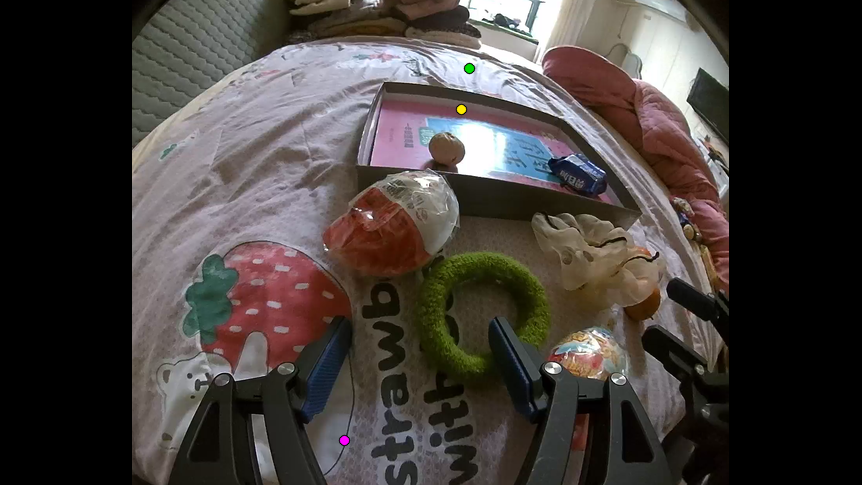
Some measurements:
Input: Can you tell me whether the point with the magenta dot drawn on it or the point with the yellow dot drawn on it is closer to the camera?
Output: The point with the magenta dot drawn on it
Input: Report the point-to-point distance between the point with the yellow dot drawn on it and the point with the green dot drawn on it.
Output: Around 32.0 cm
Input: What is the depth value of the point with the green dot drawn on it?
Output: Around 49.7 cm
